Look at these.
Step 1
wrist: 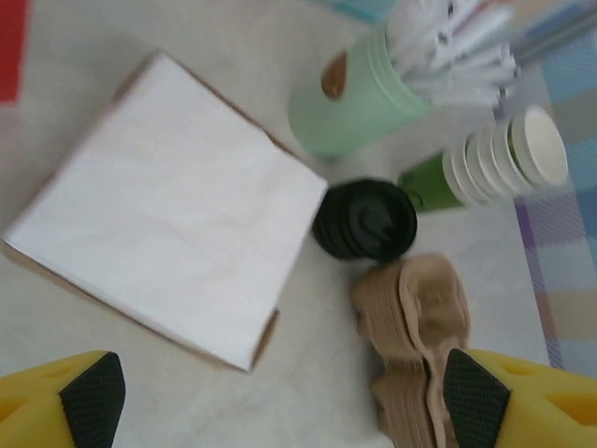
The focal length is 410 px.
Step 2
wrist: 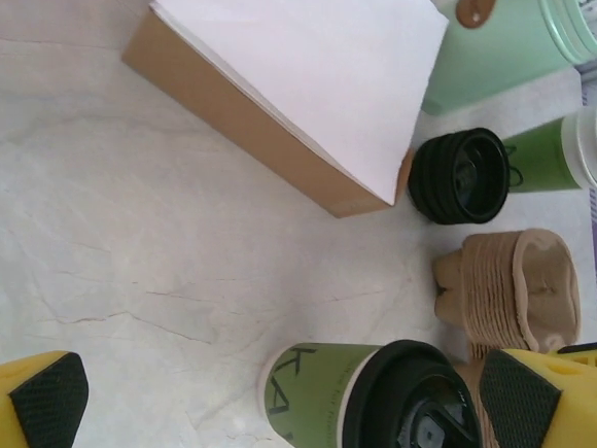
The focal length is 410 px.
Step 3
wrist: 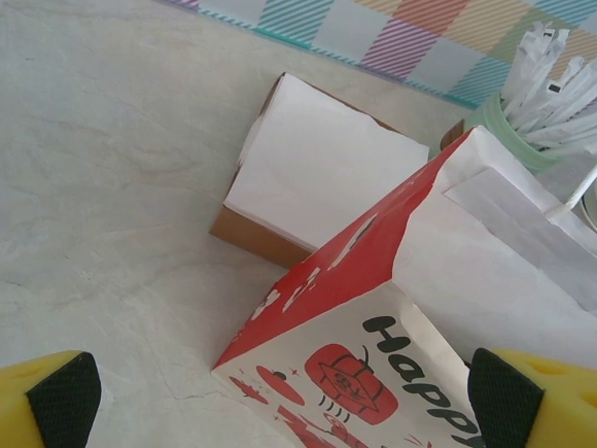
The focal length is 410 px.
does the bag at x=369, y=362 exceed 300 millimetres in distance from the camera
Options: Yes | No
No
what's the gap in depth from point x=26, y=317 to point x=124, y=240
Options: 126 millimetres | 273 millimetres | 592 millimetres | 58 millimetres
58 millimetres
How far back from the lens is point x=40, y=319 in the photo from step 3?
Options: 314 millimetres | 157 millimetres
314 millimetres
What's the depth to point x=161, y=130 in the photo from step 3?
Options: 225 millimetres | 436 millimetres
436 millimetres
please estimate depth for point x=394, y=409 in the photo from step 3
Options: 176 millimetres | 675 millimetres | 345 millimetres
176 millimetres
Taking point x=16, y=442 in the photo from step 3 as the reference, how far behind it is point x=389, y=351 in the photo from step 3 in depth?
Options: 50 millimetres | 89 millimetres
89 millimetres
